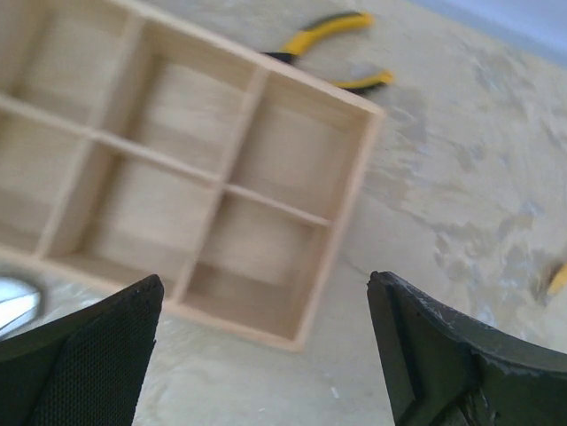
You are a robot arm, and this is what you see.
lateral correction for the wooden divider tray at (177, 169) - 0.07 meters left
